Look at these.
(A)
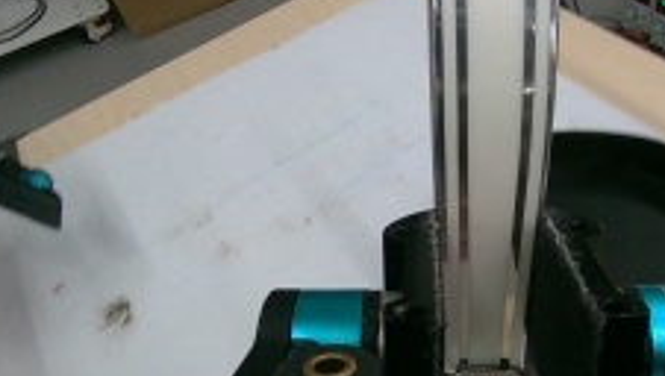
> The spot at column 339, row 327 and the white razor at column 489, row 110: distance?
Going straight from the spot at column 339, row 327 to the white razor at column 489, row 110 covers 0.04 metres.
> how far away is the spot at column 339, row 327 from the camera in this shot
In this image, the depth of the spot at column 339, row 327 is roughly 0.08 metres.
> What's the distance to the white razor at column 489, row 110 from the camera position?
In camera coordinates, the white razor at column 489, row 110 has a depth of 0.09 metres.
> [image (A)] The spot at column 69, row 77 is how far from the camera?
Relative to the camera, the spot at column 69, row 77 sits at a depth of 1.82 metres.
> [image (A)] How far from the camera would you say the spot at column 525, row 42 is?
From where the picture was taken, the spot at column 525, row 42 is about 0.09 metres away.
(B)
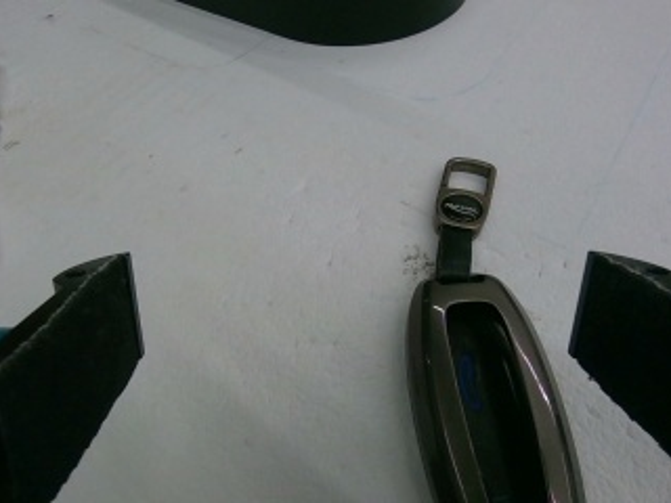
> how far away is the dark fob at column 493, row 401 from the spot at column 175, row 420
Between the spot at column 175, row 420 and the dark fob at column 493, row 401, the distance is 0.10 metres.
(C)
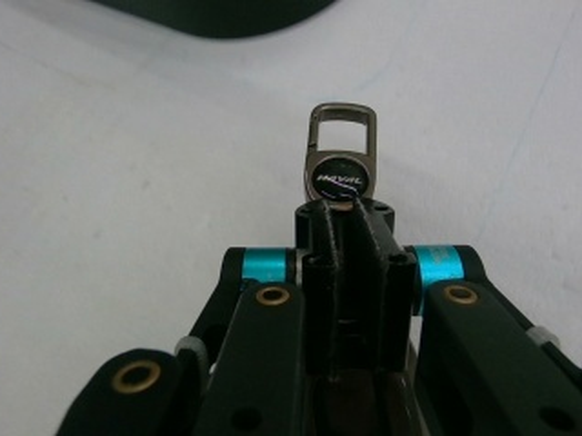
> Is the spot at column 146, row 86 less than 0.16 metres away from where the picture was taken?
nope
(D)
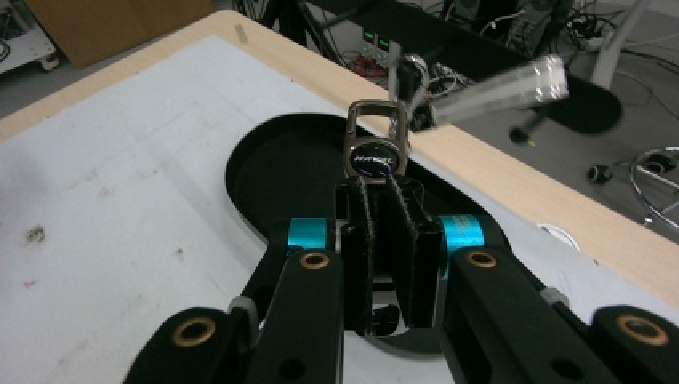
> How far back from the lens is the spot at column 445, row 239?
The camera depth at the spot at column 445, row 239 is 0.08 metres.
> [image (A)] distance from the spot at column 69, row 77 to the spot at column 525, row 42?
The segment joining the spot at column 69, row 77 and the spot at column 525, row 42 has a length of 1.89 metres.
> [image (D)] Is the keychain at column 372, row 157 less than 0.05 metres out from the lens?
nope
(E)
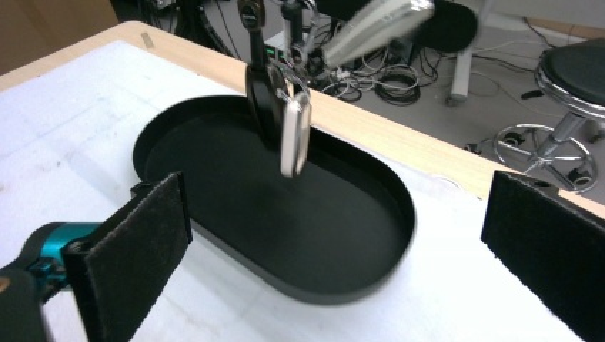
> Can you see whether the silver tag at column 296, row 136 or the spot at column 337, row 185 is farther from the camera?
As for the silver tag at column 296, row 136 and the spot at column 337, row 185, the farther away is the spot at column 337, row 185.
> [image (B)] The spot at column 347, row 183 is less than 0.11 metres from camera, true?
nope
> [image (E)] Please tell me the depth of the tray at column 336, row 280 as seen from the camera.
Measured from the camera, the tray at column 336, row 280 is 0.26 metres away.
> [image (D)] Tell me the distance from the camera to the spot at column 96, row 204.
The spot at column 96, row 204 is at a depth of 0.37 metres.
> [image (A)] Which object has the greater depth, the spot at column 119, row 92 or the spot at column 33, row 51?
Measured from the camera, the farther of the spot at column 119, row 92 and the spot at column 33, row 51 is the spot at column 33, row 51.
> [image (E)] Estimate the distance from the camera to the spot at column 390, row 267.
The distance between the lens and the spot at column 390, row 267 is 0.26 metres.
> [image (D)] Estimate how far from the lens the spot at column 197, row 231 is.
The spot at column 197, row 231 sits 0.34 metres from the camera.
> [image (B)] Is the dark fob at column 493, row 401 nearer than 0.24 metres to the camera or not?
yep
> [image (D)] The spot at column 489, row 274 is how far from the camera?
The camera sees the spot at column 489, row 274 at a depth of 0.07 metres.
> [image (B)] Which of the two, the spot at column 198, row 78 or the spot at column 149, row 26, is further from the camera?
Of the spot at column 198, row 78 and the spot at column 149, row 26, the more remote from the camera is the spot at column 149, row 26.
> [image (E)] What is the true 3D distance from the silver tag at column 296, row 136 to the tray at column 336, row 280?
The straight-line distance between the silver tag at column 296, row 136 and the tray at column 336, row 280 is 0.13 metres.
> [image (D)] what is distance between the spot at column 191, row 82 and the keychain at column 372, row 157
The straight-line distance between the spot at column 191, row 82 and the keychain at column 372, row 157 is 0.43 metres.
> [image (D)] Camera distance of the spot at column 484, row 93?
From the look of it, the spot at column 484, row 93 is 0.17 metres from the camera.
